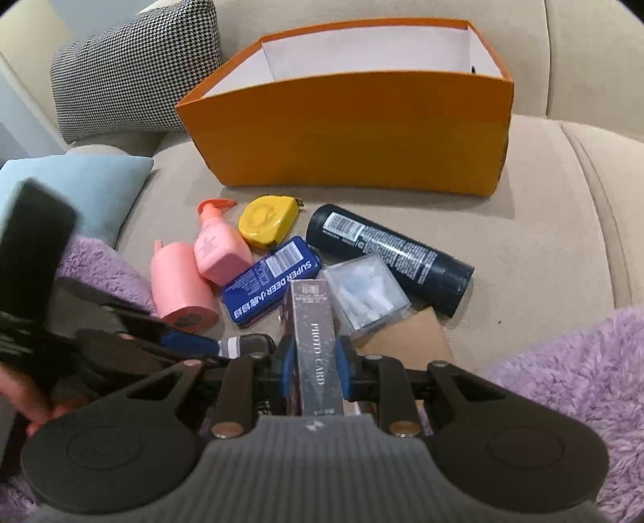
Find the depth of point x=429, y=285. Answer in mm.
184 mm
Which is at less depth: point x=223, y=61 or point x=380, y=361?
Point x=380, y=361
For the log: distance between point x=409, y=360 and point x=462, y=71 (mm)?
376 mm
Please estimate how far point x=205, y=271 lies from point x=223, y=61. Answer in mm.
397 mm
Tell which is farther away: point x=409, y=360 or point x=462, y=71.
Point x=462, y=71
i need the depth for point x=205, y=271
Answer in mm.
220 mm
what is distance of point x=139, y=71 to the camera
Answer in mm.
321 mm
